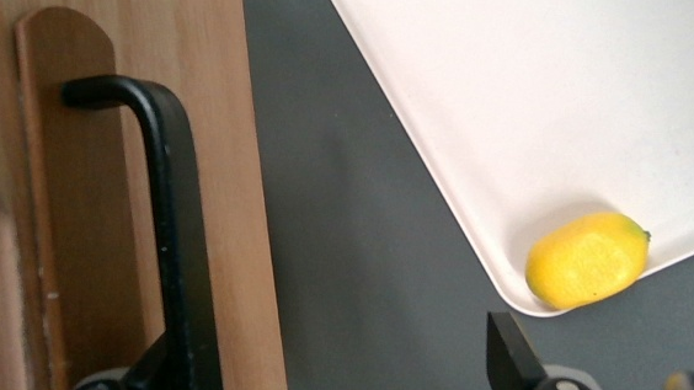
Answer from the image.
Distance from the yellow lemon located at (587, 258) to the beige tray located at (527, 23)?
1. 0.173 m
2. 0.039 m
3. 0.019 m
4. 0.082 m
1
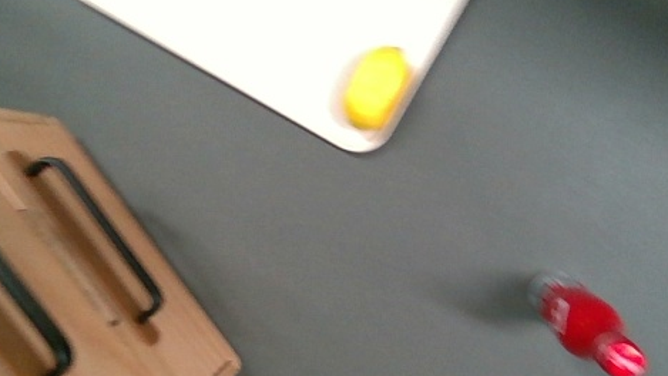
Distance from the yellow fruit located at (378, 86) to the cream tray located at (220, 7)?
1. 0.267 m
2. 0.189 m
2
